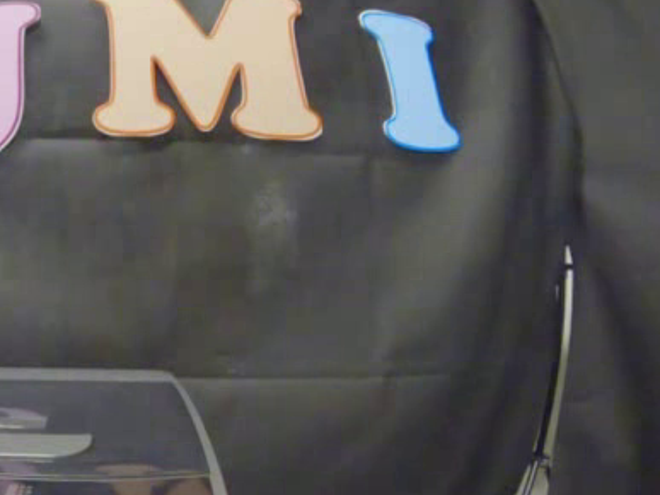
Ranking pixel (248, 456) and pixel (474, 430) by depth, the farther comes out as pixel (474, 430).
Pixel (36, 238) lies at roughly 638 mm from the camera.
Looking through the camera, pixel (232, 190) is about 748 mm away.
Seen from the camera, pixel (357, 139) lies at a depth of 829 mm.
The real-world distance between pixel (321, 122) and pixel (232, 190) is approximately 185 mm.
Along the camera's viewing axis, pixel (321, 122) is 811 mm out.
